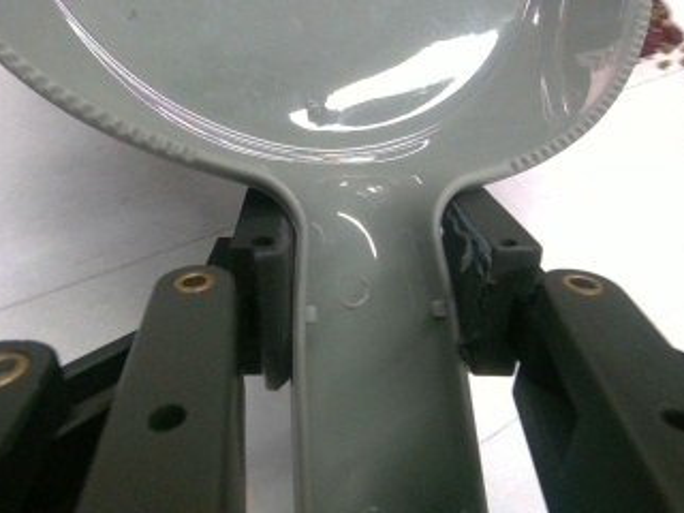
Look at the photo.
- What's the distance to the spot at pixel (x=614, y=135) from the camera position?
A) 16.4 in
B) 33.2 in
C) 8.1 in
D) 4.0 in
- C) 8.1 in
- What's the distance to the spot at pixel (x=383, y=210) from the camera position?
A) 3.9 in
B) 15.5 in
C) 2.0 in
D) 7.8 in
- A) 3.9 in
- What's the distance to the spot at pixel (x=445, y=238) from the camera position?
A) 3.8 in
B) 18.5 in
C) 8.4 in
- A) 3.8 in
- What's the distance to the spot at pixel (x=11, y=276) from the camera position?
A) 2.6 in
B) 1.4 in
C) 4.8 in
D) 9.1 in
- C) 4.8 in
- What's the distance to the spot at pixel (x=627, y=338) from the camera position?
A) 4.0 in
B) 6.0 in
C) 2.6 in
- C) 2.6 in
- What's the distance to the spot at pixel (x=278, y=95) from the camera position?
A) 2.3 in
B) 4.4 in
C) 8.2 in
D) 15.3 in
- B) 4.4 in
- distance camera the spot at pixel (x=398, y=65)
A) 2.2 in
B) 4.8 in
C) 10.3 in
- B) 4.8 in
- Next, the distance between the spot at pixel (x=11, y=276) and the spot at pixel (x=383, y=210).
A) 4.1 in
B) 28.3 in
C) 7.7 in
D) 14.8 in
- A) 4.1 in
